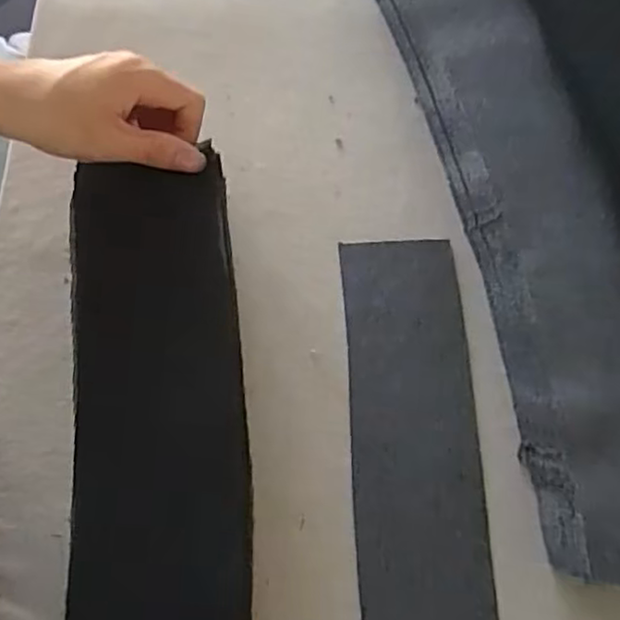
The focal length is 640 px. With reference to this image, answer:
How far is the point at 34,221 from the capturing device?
1.555 feet

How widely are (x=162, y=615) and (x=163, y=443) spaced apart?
11.6 cm

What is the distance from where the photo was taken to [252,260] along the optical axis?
0.48m

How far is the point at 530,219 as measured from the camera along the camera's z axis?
458 mm

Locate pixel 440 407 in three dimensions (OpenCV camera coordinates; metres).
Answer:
(0.086, 0.068, 0.455)

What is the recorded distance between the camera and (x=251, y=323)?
0.47 m

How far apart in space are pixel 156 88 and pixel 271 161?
15.3cm

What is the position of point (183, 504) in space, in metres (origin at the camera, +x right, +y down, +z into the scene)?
(-0.093, 0.140, 0.446)

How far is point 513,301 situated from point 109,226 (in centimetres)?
28.0

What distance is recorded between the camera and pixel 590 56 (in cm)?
50.3

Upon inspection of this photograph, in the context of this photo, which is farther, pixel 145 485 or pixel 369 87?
pixel 369 87

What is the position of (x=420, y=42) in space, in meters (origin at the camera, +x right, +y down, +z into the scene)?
(0.082, -0.207, 0.521)

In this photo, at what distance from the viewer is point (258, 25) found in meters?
0.56

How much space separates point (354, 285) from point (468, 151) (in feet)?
0.42

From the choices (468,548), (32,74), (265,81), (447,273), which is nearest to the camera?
(32,74)

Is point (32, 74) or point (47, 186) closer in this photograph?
point (32, 74)

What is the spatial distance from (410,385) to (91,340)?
23.1 centimetres

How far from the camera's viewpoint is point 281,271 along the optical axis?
0.48 m

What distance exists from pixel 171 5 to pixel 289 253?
258mm

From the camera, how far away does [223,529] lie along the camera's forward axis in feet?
1.45

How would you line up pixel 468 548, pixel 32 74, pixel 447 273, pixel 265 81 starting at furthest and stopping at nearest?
1. pixel 265 81
2. pixel 447 273
3. pixel 468 548
4. pixel 32 74

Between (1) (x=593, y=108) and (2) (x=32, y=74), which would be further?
(1) (x=593, y=108)

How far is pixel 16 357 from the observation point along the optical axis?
0.44 meters
